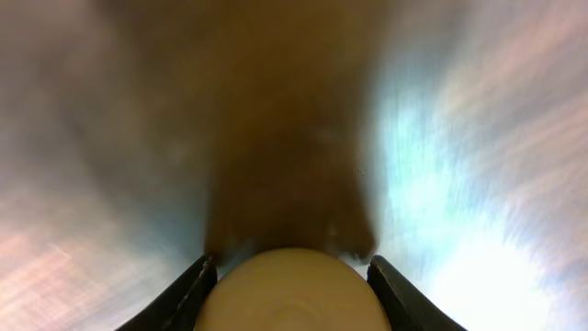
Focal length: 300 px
Next, the distance between the spot at 478,112 and the spot at 45,107. Measure in cm. Tell me briefly.
That's roughly 9.6 cm.
Can you measure the spot at 303,124 to the spot at 292,175 (cm)? Tell me briefly.
It's about 1.5 cm.
Determine whether the spot at 557,304 or the spot at 303,124 is closer to the camera. Tell me briefly.
I'd say the spot at 303,124.
The spot at 557,304 from the spot at 466,105, distance (cm)? Tell me briefly.
Roughly 12.1 cm.
which is nearer, the spot at 478,112 or the spot at 27,307
Tell me briefly.
The spot at 478,112 sits closer.
